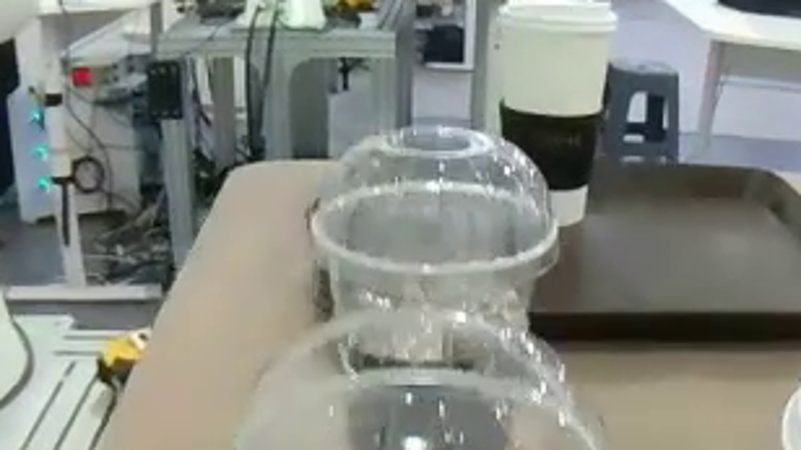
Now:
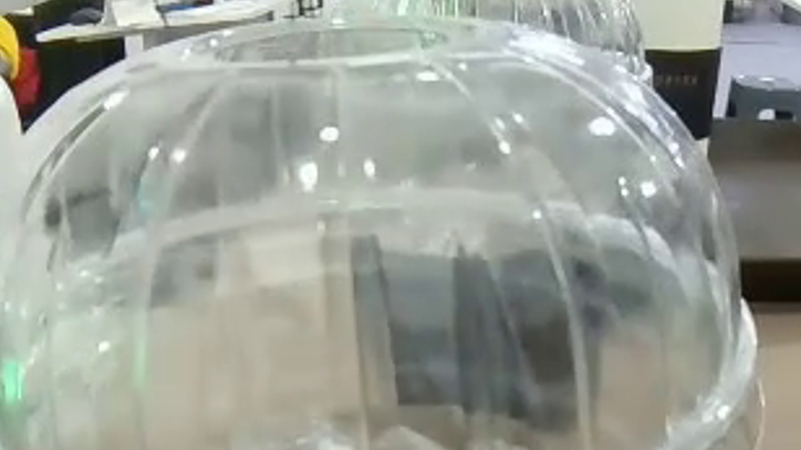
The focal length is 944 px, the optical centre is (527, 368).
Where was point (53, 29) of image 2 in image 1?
out of view
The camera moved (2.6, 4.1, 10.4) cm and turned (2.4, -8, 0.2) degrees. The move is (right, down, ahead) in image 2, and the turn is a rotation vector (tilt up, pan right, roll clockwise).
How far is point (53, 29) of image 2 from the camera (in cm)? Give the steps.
In image 1: out of view, so can't triangulate
Depth ≈ 210.2 cm
